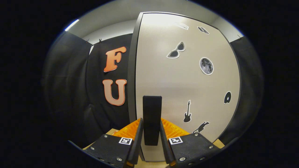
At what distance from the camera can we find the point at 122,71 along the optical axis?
0.67m

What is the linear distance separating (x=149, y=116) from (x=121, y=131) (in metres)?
0.05

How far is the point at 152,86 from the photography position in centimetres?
15.8

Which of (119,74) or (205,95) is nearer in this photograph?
(205,95)

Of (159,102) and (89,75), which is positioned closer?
(159,102)

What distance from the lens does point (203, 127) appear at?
0.14 meters

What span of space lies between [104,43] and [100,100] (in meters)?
0.83

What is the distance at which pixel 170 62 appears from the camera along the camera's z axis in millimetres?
152

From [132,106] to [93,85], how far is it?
2.739 feet

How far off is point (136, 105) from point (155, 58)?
12.5cm

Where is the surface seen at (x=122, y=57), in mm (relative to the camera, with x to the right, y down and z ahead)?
(-293, -344, 678)

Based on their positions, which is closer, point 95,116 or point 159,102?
point 159,102

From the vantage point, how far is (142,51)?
0.525ft

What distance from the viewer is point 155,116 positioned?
4.53 inches

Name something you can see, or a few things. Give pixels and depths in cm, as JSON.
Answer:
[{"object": "black cloth wall", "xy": [93, 81], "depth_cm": 70.5}, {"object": "shoe cabinet door", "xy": [186, 81], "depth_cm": 14.8}]

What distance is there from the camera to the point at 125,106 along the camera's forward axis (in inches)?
26.58

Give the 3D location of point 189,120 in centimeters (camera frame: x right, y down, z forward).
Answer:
(9.0, 9.2, 14.9)

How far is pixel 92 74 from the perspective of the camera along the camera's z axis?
0.70 metres
